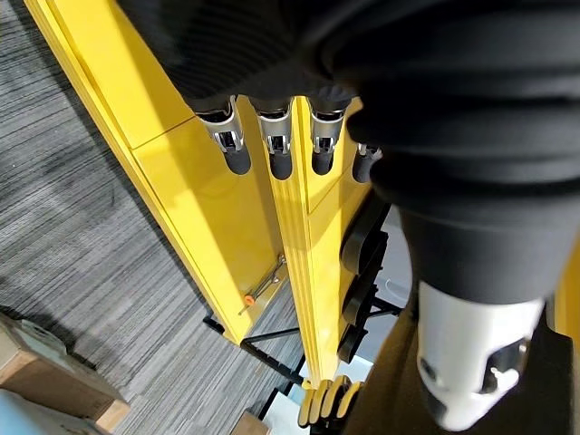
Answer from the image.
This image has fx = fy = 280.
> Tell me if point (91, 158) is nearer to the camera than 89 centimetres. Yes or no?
yes
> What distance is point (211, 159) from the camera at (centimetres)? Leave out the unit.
64.1
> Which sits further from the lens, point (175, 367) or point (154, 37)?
point (175, 367)
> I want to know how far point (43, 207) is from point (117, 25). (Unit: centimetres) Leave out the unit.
38.7
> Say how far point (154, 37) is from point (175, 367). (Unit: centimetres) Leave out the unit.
114.0
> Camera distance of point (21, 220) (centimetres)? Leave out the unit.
55.2
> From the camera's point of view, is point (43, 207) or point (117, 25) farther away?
point (43, 207)
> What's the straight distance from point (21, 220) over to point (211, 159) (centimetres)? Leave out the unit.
38.3
